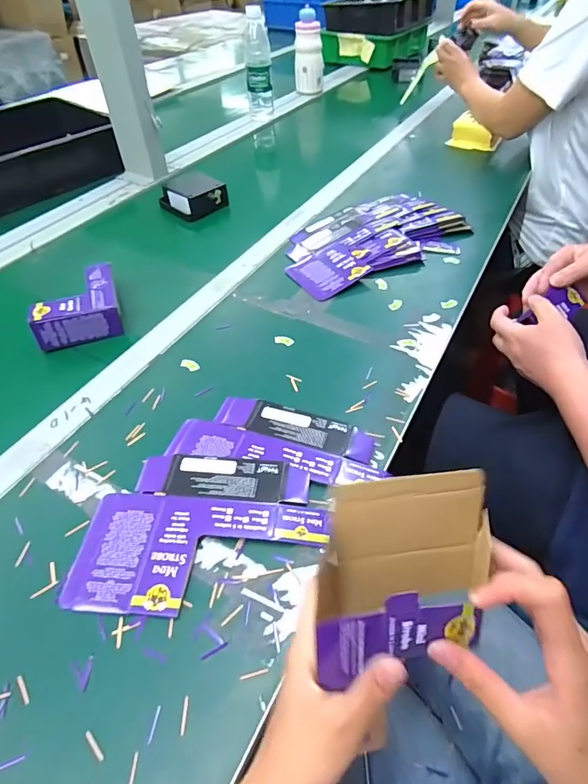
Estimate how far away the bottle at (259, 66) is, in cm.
106.8
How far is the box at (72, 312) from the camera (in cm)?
58.7
